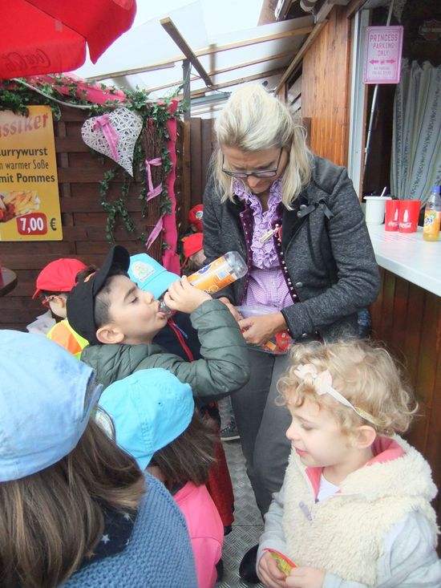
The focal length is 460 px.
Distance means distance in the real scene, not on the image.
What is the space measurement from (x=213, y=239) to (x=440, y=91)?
338cm

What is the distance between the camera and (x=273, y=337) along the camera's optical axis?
1.96 m

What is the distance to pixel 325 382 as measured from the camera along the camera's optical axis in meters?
1.35

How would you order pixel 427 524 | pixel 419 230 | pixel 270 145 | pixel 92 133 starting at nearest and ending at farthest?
pixel 427 524, pixel 270 145, pixel 419 230, pixel 92 133

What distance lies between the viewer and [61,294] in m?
3.24

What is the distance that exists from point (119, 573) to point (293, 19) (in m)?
5.39

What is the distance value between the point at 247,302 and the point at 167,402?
2.80ft

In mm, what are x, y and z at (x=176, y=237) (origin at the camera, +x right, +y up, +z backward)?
(-408, 523, -4281)

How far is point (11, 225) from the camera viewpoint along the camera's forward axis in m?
4.06

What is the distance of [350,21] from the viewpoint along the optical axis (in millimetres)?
3572

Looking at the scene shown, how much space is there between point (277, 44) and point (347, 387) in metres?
5.84

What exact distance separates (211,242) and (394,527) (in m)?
1.35

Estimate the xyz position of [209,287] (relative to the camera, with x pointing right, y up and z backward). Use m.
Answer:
(-0.04, 0.03, -1.85)

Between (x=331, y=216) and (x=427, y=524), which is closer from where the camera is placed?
(x=427, y=524)

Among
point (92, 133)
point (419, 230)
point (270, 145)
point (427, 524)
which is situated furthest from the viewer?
point (92, 133)

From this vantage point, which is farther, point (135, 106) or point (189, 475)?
point (135, 106)

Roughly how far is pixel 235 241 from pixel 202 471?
96 centimetres

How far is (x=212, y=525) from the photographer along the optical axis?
1440 mm

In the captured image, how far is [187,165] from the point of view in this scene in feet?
18.3

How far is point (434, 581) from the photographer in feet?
3.96

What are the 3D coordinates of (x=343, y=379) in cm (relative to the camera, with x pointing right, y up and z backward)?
(37, -26, -137)

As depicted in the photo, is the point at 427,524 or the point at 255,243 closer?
the point at 427,524

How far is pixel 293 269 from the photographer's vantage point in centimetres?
187
